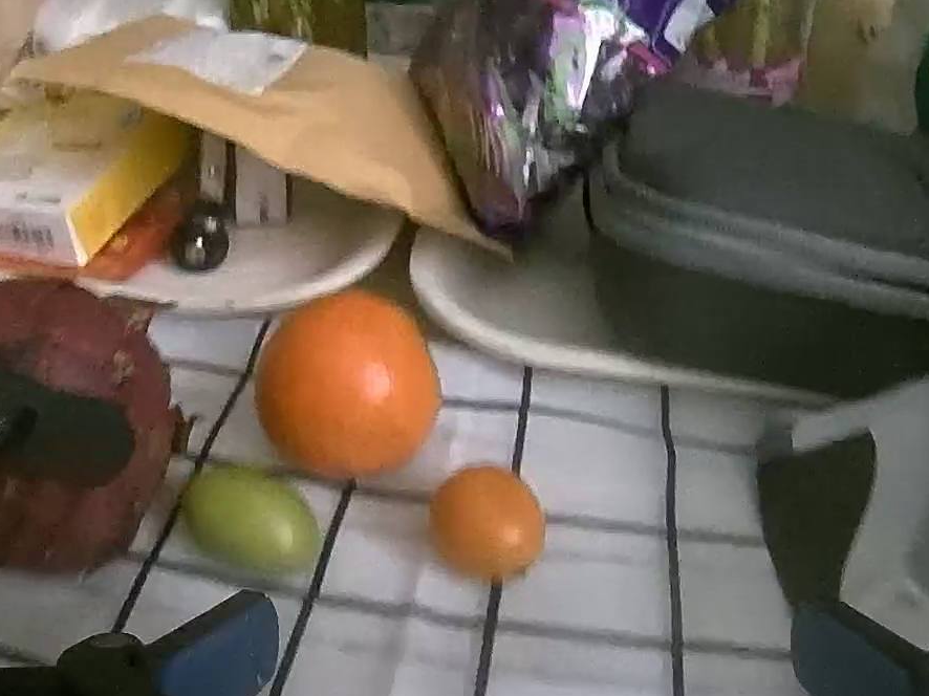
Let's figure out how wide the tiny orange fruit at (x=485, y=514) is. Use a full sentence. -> To fit around the tiny orange fruit at (x=485, y=514), the fingers should spread 2.9 cm.
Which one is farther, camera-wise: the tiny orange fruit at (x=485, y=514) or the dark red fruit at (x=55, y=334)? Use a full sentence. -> When the tiny orange fruit at (x=485, y=514) and the dark red fruit at (x=55, y=334) are compared by camera distance, the farther is the tiny orange fruit.
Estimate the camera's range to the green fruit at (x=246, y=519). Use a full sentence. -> The range from the camera to the green fruit at (x=246, y=519) is 18.0 cm.
